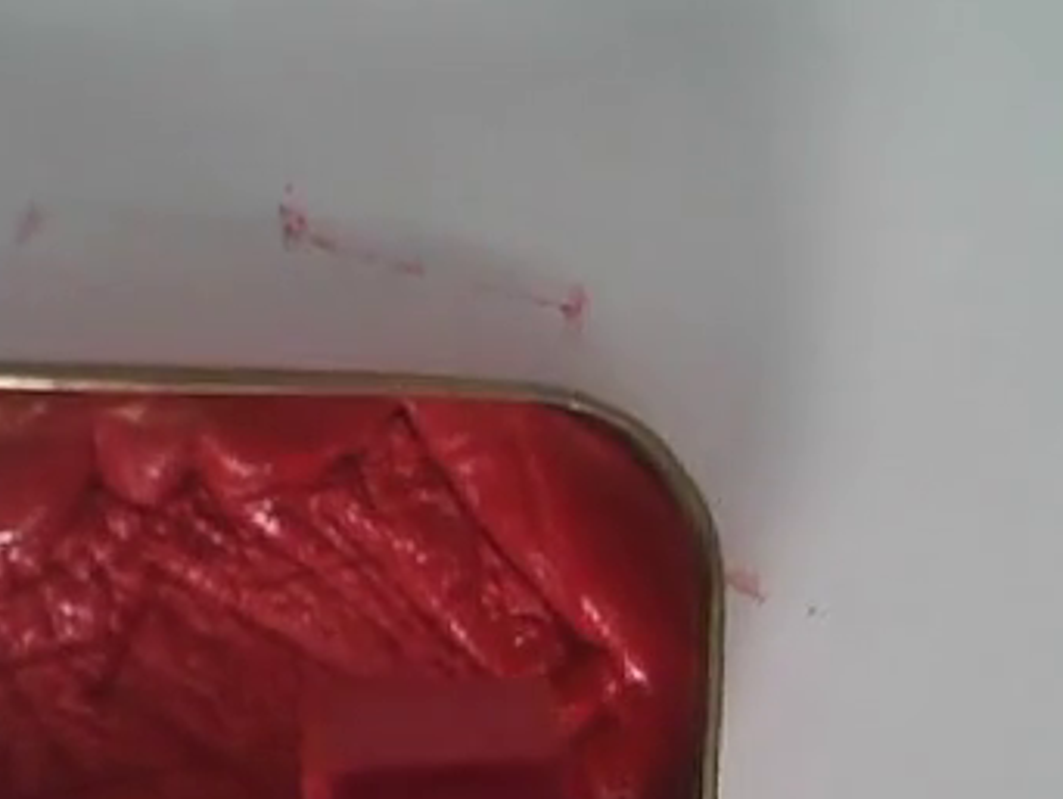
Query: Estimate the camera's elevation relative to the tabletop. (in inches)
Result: It's 8.1 in up.
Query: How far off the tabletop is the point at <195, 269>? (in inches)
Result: Its height is 0.0 in.
